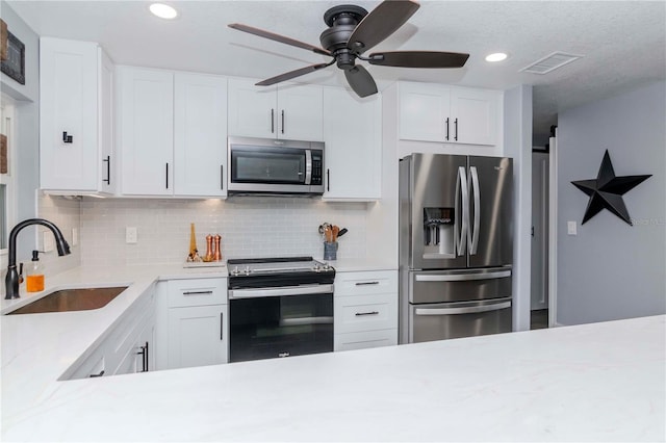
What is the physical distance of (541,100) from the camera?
3.41m

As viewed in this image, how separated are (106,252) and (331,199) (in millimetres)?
1785

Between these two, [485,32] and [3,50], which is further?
[485,32]

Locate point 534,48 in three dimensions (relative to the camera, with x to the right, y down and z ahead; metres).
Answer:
(1.25, -1.08, 2.29)

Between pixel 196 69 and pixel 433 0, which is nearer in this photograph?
pixel 433 0

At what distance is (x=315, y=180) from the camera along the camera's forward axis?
9.50 feet

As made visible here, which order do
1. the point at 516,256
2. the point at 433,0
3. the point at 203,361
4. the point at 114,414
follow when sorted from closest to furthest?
the point at 114,414 → the point at 433,0 → the point at 203,361 → the point at 516,256

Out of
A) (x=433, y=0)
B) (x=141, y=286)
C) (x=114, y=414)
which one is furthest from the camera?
(x=141, y=286)

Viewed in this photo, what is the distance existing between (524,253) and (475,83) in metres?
1.43

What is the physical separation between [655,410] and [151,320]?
7.64 feet

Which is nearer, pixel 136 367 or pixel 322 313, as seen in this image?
pixel 136 367

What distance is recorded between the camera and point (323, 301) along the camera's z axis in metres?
2.71

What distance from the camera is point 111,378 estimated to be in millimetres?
863

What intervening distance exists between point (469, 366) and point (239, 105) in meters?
2.50

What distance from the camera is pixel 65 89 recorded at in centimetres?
221

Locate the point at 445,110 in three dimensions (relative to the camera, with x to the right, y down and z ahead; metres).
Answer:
(0.92, -0.91, 3.02)

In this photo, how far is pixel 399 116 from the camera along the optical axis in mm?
2912

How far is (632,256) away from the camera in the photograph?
3.12m

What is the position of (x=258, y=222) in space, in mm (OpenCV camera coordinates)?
(-637, 4, 3156)

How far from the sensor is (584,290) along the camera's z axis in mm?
3551

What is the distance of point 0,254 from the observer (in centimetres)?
187

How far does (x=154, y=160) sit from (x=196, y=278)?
3.01 ft

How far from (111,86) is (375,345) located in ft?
8.67
